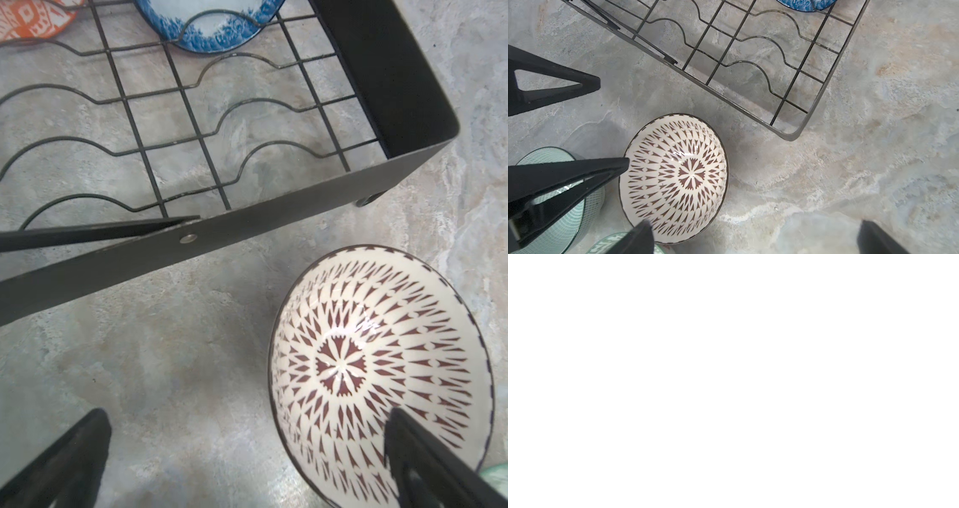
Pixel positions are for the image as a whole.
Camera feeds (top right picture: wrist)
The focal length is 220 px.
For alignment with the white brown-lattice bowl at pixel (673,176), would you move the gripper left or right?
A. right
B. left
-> B.
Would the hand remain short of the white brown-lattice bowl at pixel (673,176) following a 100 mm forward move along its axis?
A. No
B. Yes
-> B.
